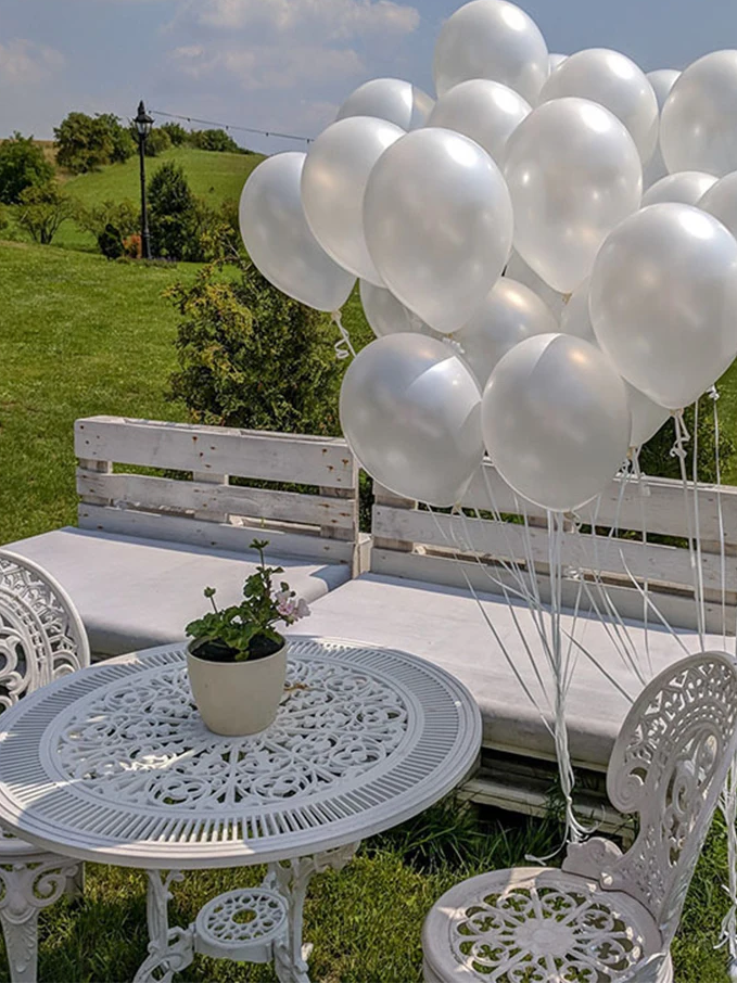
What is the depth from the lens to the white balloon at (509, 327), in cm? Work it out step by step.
Edge pixels: (464, 359), (542, 299)
True span across the line of sight ~ 24.5 cm
Span in the image = sqrt((542 - 464)**2 + (359 - 299)**2) = 98 px
Focal length ~ 900 px
Distance = focal length * true span / span in the image = 900 * 24.5 / 98 = 225.0 cm
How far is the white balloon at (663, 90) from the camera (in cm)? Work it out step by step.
Edge pixels: (659, 69), (659, 109)
True span across the line of sight ~ 12.8 cm
Span in the image = 109 - 69 = 40 px
Distance = focal length * true span / span in the image = 900 * 12.8 / 40 = 288.0 cm
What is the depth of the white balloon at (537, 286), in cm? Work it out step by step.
Edge pixels: (508, 262), (561, 314)
True span across the line of sight ~ 21.9 cm
Span in the image = sqrt((561 - 508)**2 + (314 - 262)**2) = 74 px
Distance = focal length * true span / span in the image = 900 * 21.9 / 74 = 266.4 cm
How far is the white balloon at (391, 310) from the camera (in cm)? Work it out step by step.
Edge pixels: (363, 280), (431, 336)
True span across the line of sight ~ 27.6 cm
Span in the image = sqrt((431 - 363)**2 + (336 - 280)**2) = 88 px
Distance = focal length * true span / span in the image = 900 * 27.6 / 88 = 282.3 cm
